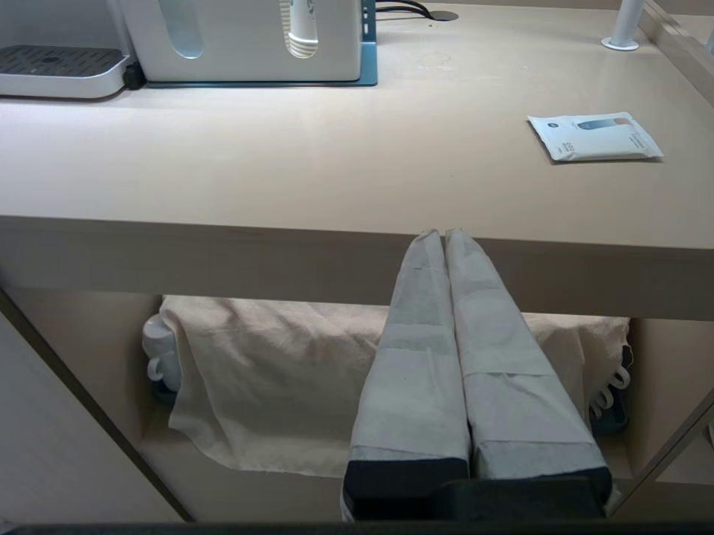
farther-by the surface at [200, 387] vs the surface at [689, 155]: 31 cm
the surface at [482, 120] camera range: 56 cm
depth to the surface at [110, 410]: 75 cm
